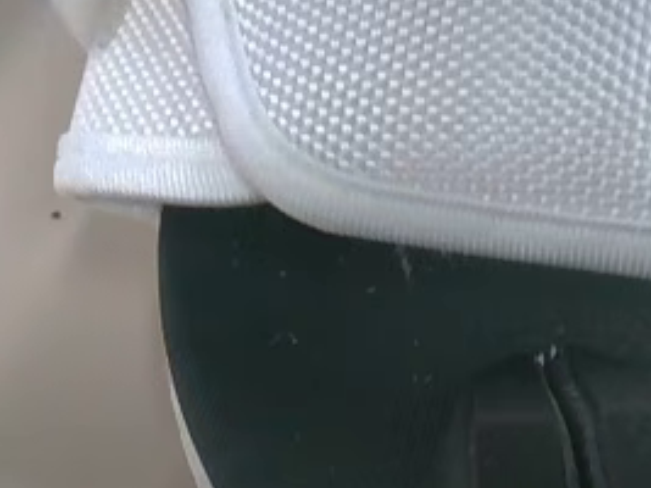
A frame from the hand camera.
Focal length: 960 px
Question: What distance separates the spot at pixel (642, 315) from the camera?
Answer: 9.2 centimetres

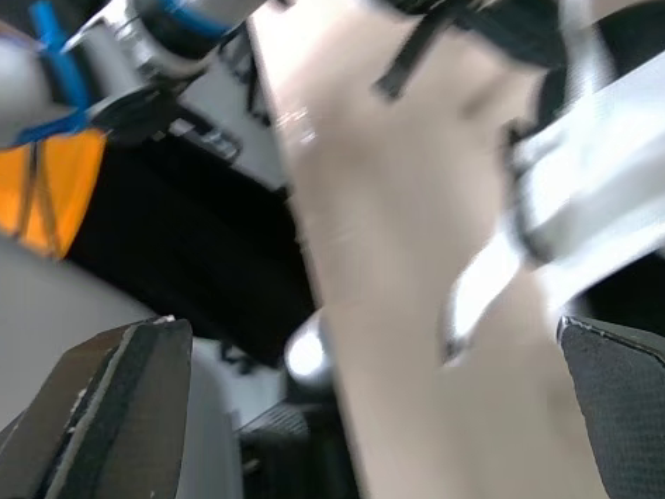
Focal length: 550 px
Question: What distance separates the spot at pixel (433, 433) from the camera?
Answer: 25.3 centimetres

